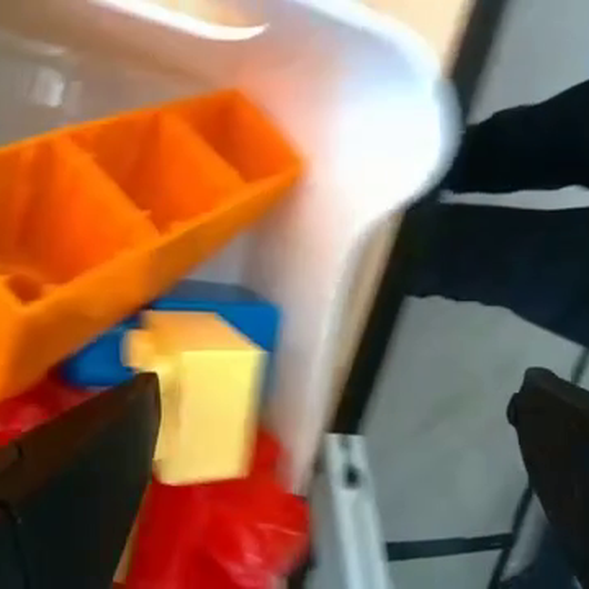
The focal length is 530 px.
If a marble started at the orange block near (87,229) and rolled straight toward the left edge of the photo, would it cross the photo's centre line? No
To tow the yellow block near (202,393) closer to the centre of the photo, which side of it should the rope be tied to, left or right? Right
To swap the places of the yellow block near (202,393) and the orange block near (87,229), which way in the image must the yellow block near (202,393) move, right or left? Left
